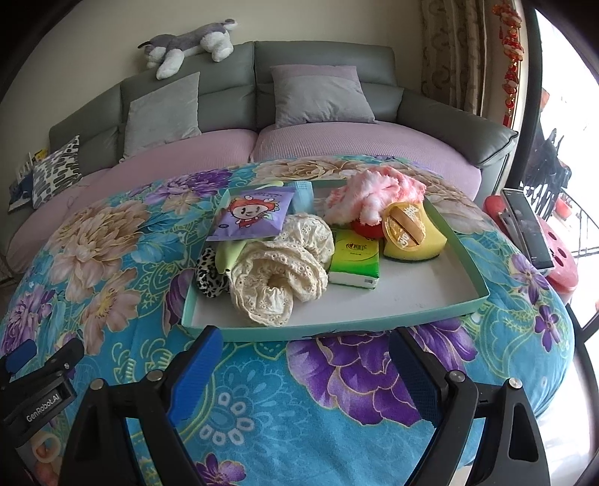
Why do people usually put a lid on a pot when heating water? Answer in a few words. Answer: To heat it faster
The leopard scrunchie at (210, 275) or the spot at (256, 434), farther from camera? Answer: Of the leopard scrunchie at (210, 275) and the spot at (256, 434), the one farther from the camera is the leopard scrunchie at (210, 275).
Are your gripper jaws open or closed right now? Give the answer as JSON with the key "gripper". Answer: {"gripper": "open"}
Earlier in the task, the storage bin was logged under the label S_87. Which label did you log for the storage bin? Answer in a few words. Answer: S_87
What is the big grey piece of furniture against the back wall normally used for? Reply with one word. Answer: Sitting
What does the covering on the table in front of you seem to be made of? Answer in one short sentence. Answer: It seems to be made of fabric.
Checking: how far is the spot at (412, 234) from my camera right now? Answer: The camera depth at the spot at (412, 234) is 20.5 cm.
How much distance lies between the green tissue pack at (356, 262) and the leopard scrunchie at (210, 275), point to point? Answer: The direct distance between the green tissue pack at (356, 262) and the leopard scrunchie at (210, 275) works out to 13.7 cm.
